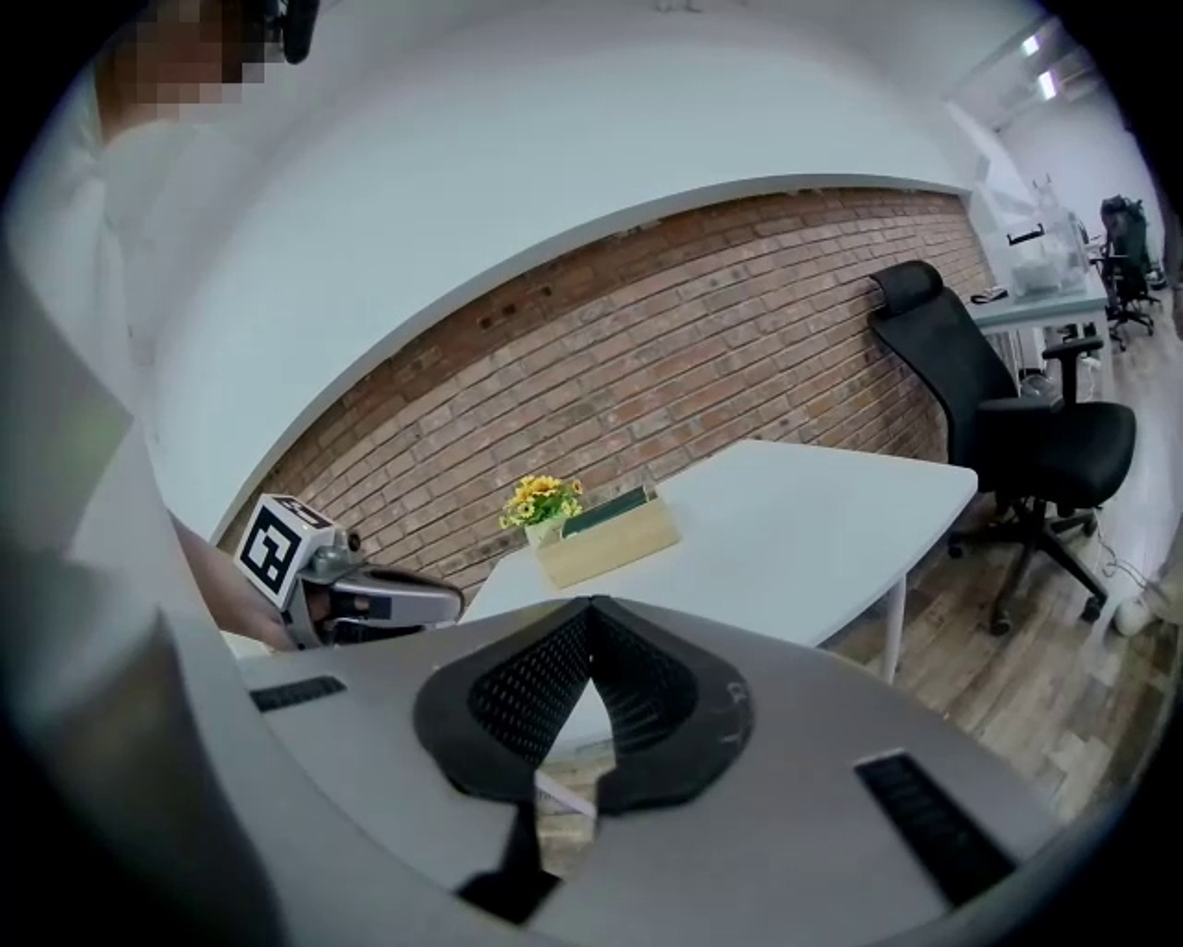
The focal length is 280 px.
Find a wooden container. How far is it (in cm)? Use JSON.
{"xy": [597, 541], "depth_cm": 43.5}
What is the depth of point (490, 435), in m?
0.756
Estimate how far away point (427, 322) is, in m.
0.649
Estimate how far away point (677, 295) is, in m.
0.698
